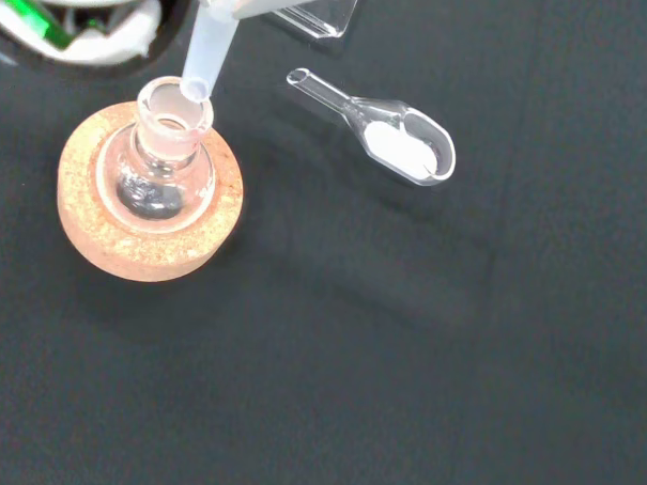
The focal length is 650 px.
[request] Given 10 centimeters, is the spot at <330, 434> nearer the camera than that?
[reply] No.
[request] Given 10 centimeters, is the spot at <309, 459> nearer the camera than that?
[reply] No.
[request] Given 20 centimeters, is the spot at <522, 474> nearer the camera than that?
[reply] No.
[request] Given 20 centimeters, is the spot at <600, 433> nearer the camera than that?
[reply] No.
[request] Given 20 centimeters, is the spot at <435, 429> nearer the camera than that?
[reply] No.
[request] Given 43 centimeters, is the spot at <9, 344> nearer the camera than that?
[reply] Yes.
[request] Depth of the spot at <132, 286> from the viewer? (in cm)
[reply] 30.2 centimeters.
[request] If you stretched a string from the spot at <600, 433> straight to the spot at <330, 434>, how long would it be? (in cm)
[reply] 17.0 centimeters.
